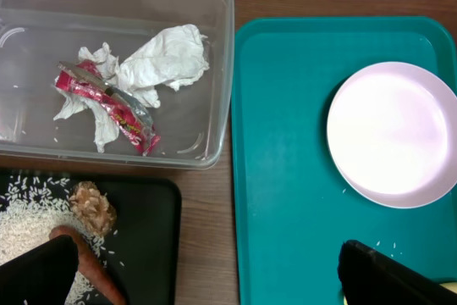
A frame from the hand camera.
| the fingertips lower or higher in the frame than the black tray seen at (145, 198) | lower |
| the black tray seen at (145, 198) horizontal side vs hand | left |
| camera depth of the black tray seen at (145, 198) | 345 millimetres |
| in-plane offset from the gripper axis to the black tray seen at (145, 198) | left by 80 millimetres, down by 131 millimetres |
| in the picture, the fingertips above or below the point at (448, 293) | above |
